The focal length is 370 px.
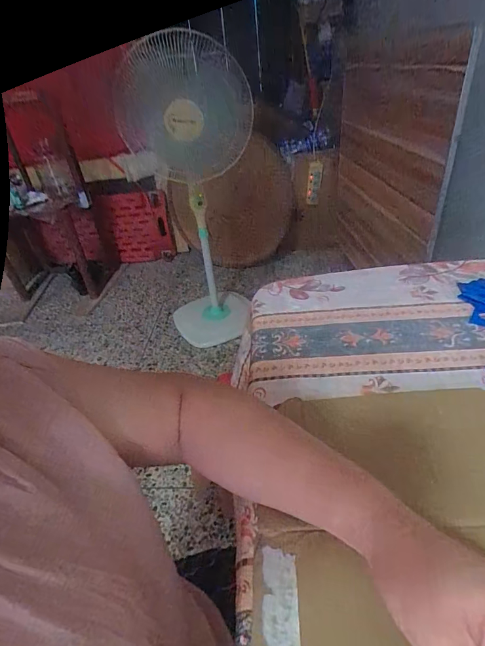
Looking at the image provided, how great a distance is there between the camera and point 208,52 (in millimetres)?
1112

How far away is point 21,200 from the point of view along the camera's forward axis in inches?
83.56

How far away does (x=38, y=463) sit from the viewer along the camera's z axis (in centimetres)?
22.3

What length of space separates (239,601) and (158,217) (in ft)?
8.245

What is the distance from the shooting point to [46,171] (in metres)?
2.070

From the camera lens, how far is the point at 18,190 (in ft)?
6.998

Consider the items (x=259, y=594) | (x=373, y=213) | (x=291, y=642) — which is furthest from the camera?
(x=373, y=213)

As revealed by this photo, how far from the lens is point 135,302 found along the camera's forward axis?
85.56 inches

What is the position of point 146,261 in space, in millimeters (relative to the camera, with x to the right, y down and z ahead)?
(-666, -425, 2592)

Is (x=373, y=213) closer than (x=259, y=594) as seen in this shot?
No

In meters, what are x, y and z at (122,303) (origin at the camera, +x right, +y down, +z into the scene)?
(-0.706, -0.114, 2.194)

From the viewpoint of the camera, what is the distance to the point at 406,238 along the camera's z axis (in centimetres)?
127.7

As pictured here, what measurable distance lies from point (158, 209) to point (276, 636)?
2.534 metres

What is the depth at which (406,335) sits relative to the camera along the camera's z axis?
461 millimetres

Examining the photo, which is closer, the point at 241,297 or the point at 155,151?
the point at 155,151

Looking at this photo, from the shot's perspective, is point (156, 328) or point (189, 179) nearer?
point (189, 179)

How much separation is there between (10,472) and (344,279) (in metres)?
0.495

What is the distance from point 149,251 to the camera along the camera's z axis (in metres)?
2.635

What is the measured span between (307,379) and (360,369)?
0.201 ft

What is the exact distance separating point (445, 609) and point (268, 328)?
0.354 meters

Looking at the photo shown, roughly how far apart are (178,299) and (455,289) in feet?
5.658

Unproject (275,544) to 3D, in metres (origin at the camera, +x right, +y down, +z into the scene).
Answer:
(0.026, 0.171, 0.288)

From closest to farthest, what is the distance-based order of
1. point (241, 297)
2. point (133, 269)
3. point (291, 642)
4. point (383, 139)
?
point (291, 642), point (383, 139), point (241, 297), point (133, 269)
